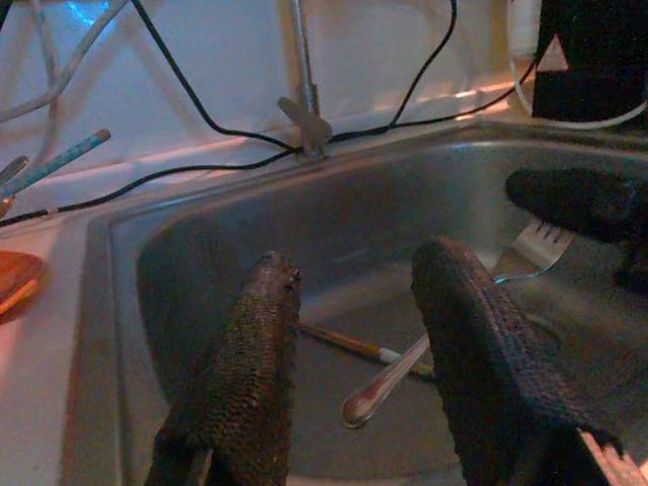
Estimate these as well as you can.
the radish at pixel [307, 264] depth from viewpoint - can't see any radish
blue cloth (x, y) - not found
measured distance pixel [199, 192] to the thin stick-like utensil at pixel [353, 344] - 23.9cm
